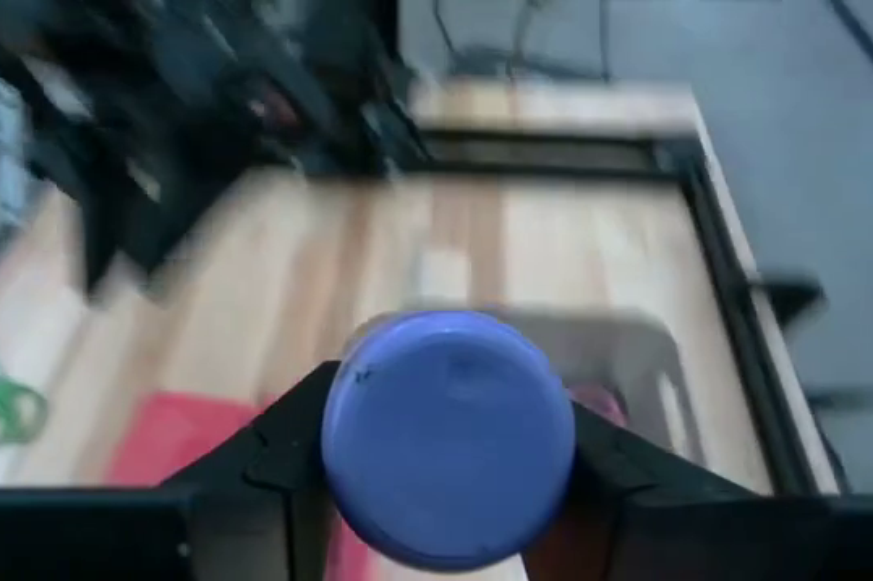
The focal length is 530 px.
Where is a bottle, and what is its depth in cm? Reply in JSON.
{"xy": [447, 436], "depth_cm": 6.9}
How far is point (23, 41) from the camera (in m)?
0.224
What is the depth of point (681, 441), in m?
0.353
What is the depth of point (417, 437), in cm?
6.9
